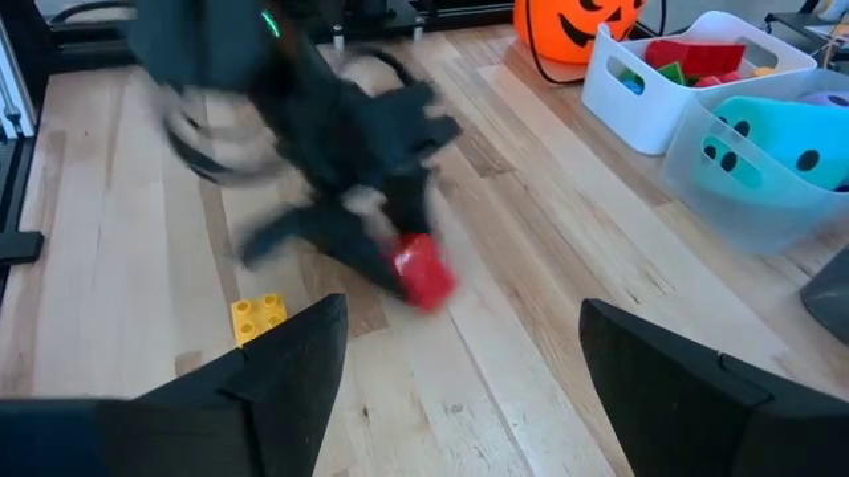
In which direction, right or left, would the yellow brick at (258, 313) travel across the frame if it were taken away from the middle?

left

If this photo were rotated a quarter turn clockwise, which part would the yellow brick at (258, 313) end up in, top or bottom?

top

